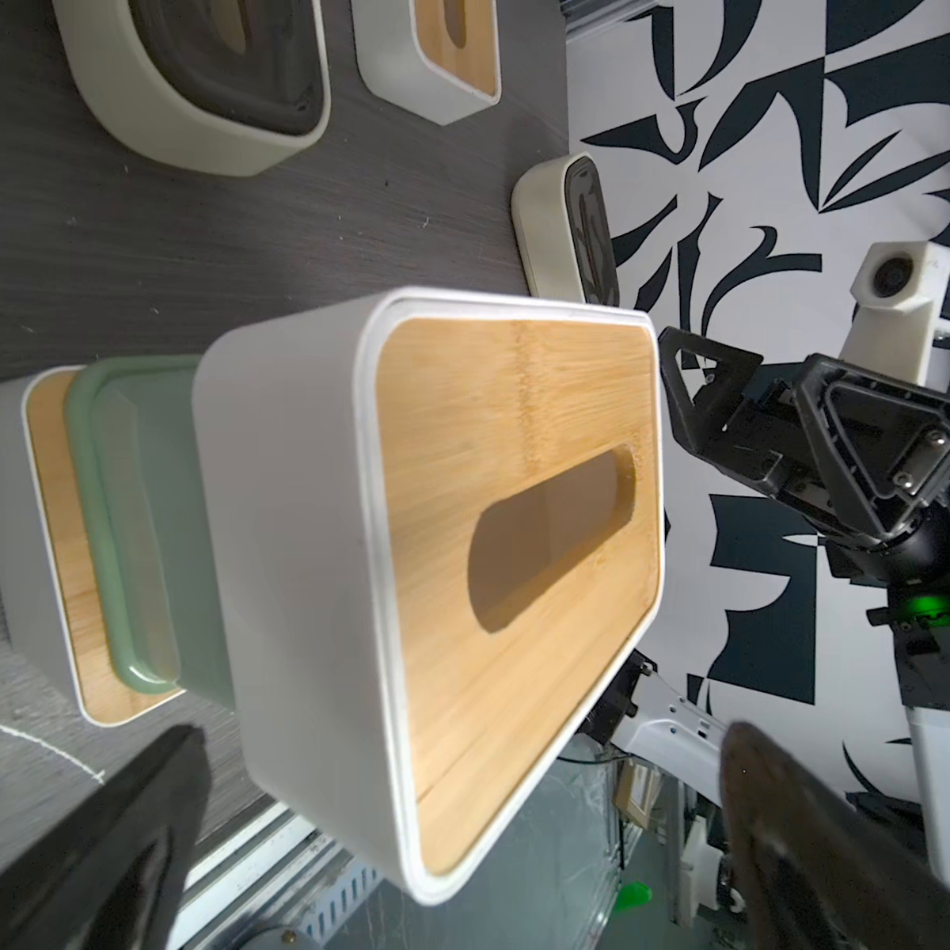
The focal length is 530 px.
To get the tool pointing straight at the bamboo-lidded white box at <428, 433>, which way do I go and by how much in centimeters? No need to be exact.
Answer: Left: 0 centimetres and up: 4 centimetres.
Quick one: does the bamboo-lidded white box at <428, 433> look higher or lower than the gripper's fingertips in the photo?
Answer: Higher.
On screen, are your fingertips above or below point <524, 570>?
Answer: Below.
